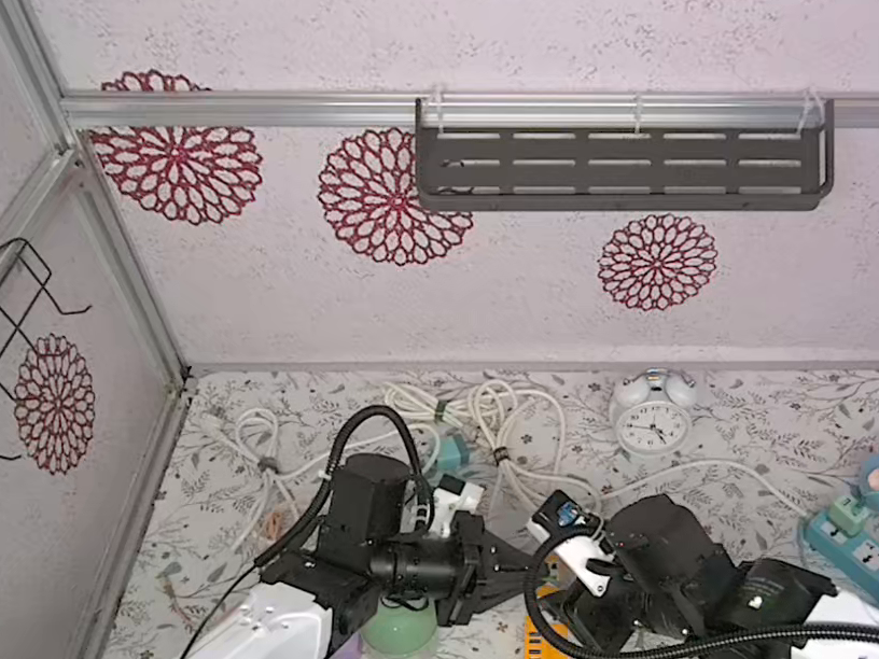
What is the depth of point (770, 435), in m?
1.160
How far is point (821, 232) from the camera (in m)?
1.106
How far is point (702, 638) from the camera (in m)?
0.588
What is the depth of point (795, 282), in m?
1.169
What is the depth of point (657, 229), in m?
1.109
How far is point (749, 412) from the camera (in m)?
1.187
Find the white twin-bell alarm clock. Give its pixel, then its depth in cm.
(653, 409), 106.9 cm
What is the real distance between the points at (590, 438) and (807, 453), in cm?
30.7
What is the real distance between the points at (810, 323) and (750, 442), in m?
0.232
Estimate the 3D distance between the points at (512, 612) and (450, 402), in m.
0.339
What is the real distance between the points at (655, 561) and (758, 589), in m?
0.076
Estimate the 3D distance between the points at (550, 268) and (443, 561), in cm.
56.8
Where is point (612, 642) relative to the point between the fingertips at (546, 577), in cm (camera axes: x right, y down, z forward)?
5.6, 4.5, -7.5
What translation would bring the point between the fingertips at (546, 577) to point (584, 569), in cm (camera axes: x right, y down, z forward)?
2.9, -2.4, -10.1
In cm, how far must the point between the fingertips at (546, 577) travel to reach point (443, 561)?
11.4
